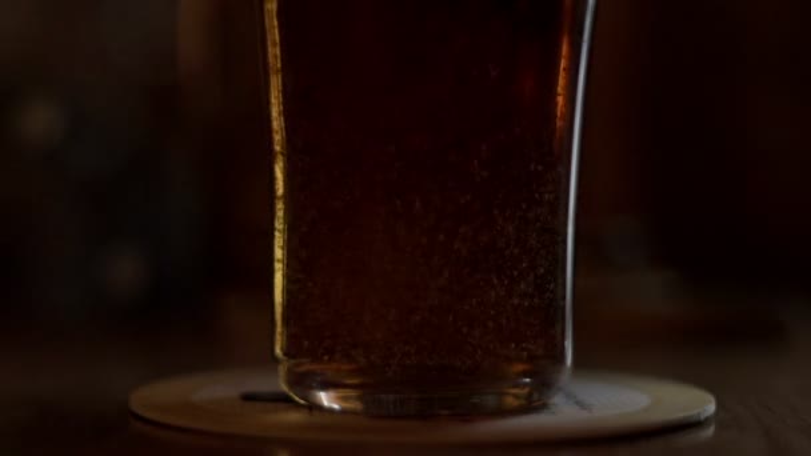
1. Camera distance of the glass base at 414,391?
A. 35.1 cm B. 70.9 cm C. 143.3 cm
A. 35.1 cm
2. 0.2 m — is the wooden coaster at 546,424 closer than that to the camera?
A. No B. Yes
A. No
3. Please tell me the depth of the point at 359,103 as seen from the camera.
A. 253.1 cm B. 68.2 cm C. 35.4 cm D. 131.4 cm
C. 35.4 cm
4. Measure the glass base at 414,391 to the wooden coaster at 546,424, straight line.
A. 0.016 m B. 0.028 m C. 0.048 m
B. 0.028 m
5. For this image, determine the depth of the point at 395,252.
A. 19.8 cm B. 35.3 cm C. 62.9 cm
B. 35.3 cm
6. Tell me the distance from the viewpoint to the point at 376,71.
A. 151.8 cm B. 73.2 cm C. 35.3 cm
C. 35.3 cm
